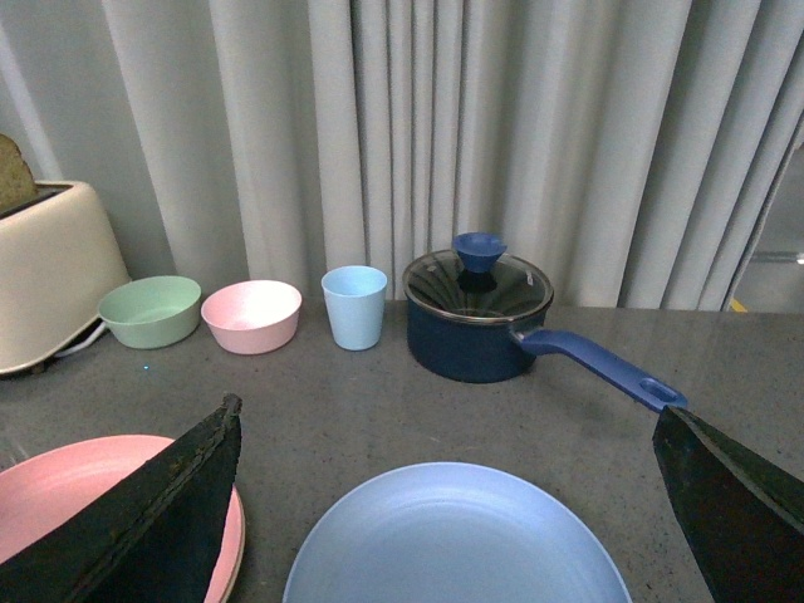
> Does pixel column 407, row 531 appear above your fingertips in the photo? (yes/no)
no
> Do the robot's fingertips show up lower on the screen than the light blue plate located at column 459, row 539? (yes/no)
no
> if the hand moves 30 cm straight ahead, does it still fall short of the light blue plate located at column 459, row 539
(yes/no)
no
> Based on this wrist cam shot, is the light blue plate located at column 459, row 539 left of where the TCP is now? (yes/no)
no
